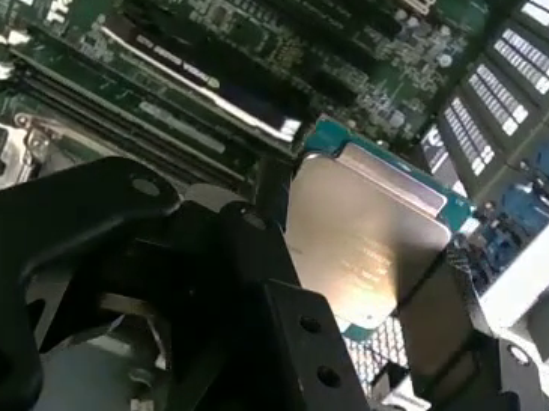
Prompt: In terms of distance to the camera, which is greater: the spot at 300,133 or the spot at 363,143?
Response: spot at 300,133

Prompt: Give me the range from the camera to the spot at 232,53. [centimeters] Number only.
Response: 32.2

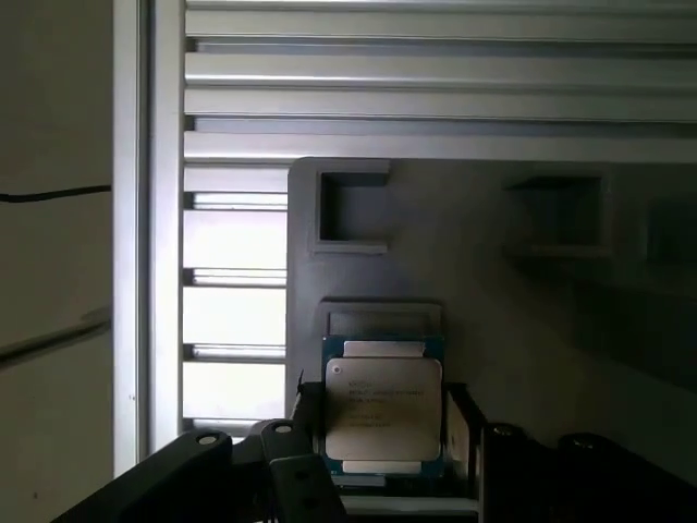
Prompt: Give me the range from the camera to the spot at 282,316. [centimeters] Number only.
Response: 22.3

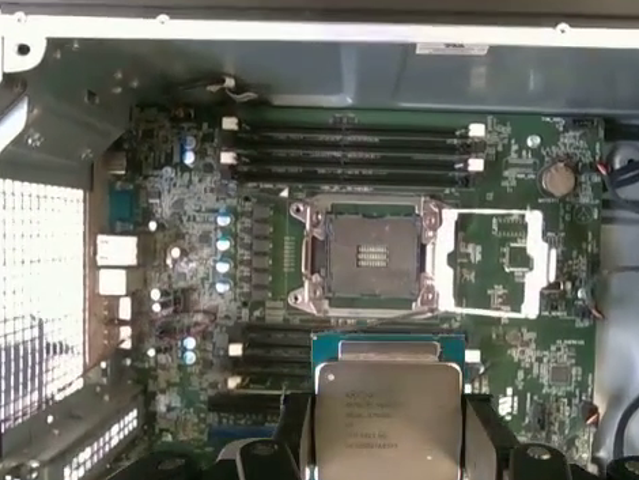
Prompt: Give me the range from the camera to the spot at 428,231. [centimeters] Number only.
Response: 33.0

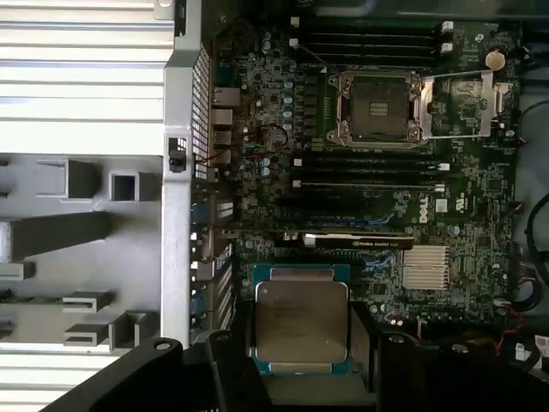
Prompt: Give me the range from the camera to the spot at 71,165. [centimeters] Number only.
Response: 32.8

